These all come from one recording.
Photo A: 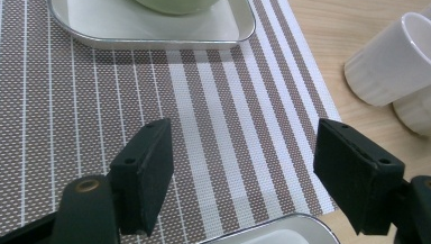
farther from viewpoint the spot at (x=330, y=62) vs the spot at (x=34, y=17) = spot at (x=330, y=62)
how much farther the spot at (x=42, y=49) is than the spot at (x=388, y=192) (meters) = 0.089
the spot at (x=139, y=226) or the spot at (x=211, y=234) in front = spot at (x=139, y=226)
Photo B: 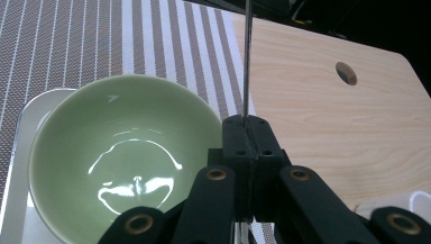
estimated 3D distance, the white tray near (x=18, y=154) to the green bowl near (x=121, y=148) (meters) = 0.073
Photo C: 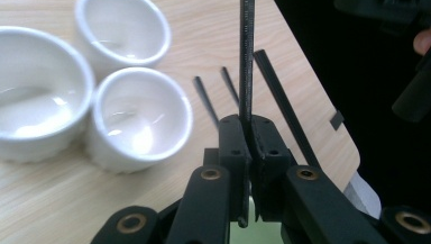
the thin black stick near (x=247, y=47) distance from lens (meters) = 0.095
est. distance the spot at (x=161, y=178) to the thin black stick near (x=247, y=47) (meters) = 0.159
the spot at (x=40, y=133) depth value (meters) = 0.122
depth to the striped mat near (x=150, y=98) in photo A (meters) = 0.169
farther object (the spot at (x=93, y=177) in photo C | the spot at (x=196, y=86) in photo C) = spot at (x=196, y=86) in photo C
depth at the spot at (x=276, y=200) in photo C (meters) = 0.081
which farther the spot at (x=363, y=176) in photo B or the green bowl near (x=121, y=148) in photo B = spot at (x=363, y=176) in photo B
